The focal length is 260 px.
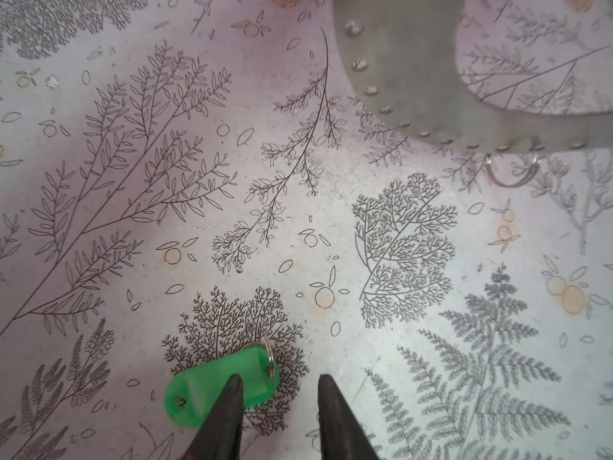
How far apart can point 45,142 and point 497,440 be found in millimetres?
246

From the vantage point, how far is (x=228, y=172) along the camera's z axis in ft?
0.41

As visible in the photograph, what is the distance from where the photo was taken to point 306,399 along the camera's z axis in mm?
110

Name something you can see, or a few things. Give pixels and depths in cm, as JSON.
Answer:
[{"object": "keys", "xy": [199, 388], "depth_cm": 9.5}]

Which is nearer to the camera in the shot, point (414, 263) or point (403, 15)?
point (414, 263)

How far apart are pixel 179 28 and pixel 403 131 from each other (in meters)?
0.13

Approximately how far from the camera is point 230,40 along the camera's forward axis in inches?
5.38

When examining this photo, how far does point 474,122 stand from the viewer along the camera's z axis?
148 millimetres

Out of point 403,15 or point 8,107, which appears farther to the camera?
point 403,15

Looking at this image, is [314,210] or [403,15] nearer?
[314,210]

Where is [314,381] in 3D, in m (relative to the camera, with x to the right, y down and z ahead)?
(0.003, 0.063, 0.112)

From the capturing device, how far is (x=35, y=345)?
0.10 m

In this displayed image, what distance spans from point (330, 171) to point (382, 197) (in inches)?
1.12

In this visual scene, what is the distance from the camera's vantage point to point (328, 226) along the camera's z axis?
0.13 m

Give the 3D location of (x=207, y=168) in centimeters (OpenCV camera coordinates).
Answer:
(-4.9, -2.8, 12.2)

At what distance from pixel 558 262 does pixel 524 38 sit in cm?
11.8

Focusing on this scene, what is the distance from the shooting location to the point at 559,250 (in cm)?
14.1

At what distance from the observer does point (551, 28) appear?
166 millimetres
